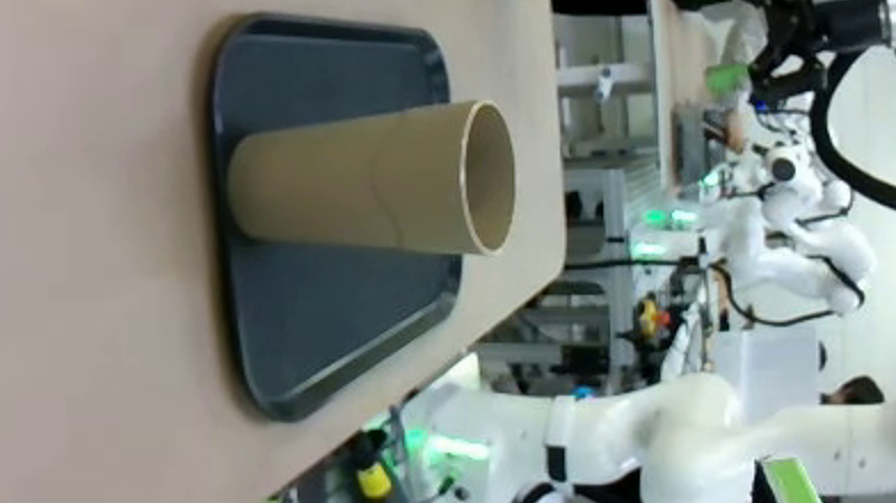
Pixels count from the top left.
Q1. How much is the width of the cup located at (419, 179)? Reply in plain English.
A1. Looks like 0.071 metres.

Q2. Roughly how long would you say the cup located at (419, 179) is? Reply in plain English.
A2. I'd say 0.172 metres.

